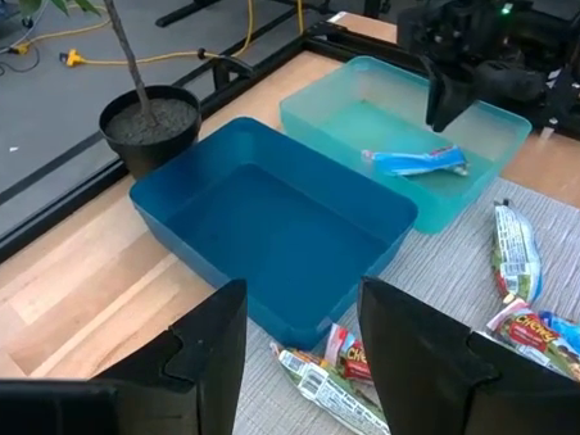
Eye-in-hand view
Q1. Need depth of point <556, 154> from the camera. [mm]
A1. Around 582 mm

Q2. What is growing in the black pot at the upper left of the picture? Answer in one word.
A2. Plant

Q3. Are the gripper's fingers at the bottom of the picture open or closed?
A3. The gripper is open.

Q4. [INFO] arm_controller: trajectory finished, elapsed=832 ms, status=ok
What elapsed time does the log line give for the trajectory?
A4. 832 ms

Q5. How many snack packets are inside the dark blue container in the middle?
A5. None, it's empty.

